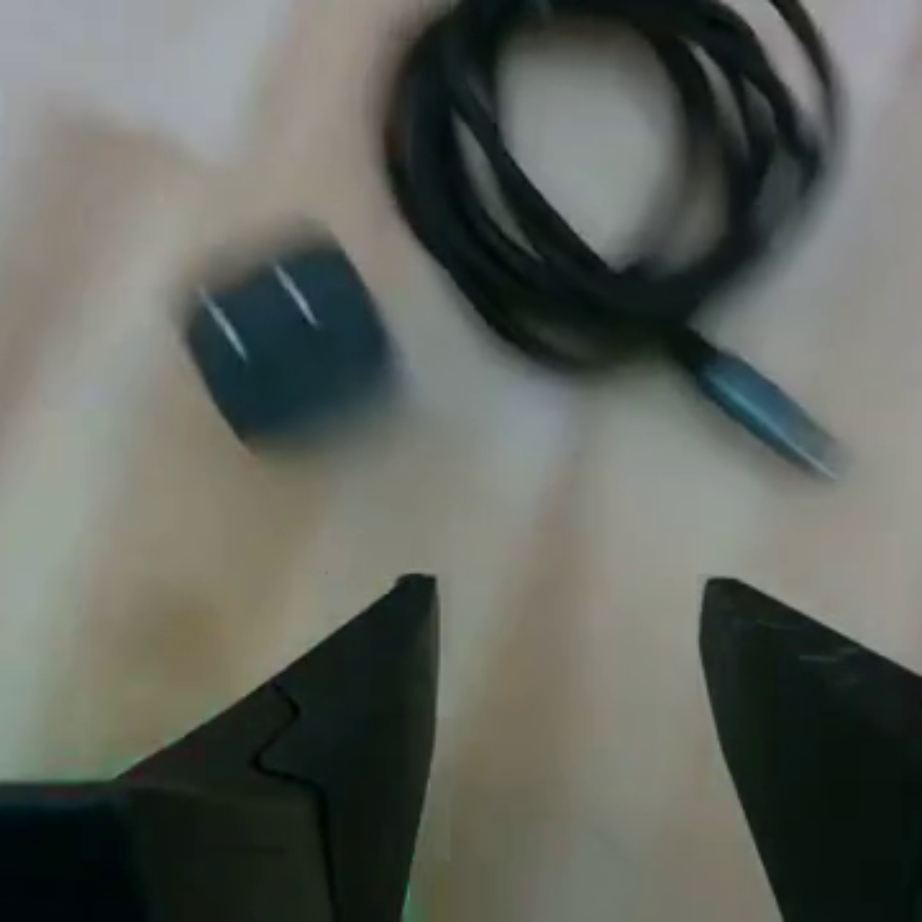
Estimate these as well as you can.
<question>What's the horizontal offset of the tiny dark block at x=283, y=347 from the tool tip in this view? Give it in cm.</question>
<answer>Probably 4.7cm to the left.</answer>
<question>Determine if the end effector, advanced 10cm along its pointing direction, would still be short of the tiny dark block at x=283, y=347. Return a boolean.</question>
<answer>False</answer>
